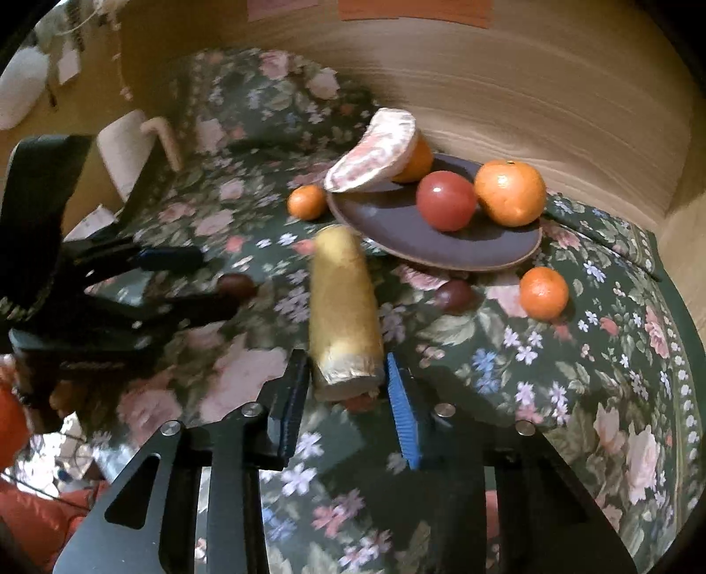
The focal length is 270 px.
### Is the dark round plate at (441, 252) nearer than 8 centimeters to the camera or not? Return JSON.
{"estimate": false}

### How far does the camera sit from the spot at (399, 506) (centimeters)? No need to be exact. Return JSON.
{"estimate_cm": 9}

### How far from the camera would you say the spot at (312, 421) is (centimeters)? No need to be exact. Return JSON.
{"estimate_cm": 12}

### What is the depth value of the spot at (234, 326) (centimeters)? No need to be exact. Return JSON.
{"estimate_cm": 16}

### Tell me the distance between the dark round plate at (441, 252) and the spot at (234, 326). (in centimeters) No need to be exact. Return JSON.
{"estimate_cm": 15}

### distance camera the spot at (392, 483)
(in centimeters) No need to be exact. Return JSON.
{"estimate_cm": 10}

